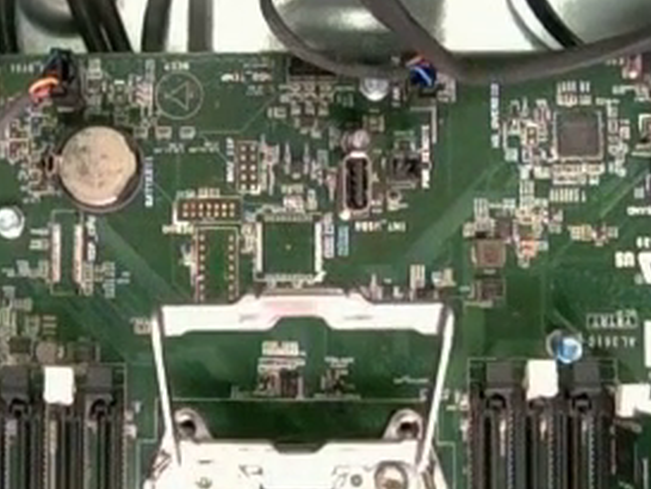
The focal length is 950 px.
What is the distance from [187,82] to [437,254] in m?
0.078

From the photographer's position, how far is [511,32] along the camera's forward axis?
26.1cm

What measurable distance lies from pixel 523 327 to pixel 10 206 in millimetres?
135

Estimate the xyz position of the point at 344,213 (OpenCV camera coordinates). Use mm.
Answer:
(4, -8, 243)

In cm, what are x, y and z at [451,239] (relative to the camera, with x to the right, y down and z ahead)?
(3.2, -0.1, 24.5)

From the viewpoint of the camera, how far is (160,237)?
24.1 cm

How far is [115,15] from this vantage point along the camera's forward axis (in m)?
0.253

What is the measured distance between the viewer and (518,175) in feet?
0.809

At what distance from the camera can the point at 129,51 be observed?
0.254 metres

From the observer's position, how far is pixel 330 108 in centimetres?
24.5

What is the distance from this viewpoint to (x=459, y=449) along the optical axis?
0.242 m

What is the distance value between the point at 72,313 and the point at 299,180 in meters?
0.068

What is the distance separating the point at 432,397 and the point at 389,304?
0.082 ft

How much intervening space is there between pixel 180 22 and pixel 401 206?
8.0 cm

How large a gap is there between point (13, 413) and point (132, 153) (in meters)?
0.071

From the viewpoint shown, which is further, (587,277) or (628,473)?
(587,277)

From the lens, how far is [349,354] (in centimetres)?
24.2

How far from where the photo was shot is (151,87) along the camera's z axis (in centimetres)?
24.2

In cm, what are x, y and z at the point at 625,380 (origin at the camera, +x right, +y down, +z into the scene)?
(7.5, 3.4, 24.6)

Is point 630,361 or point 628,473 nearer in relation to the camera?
point 628,473
